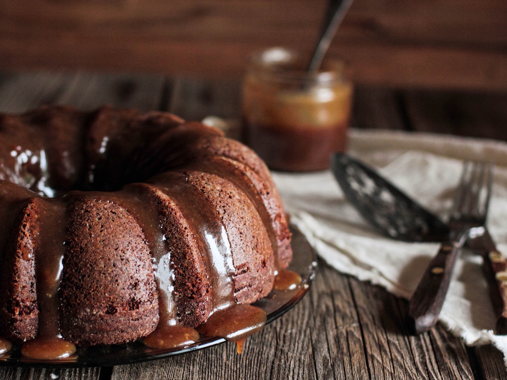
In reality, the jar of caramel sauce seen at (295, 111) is 8.6 centimetres wide.
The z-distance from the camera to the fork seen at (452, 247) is 62.1 centimetres.
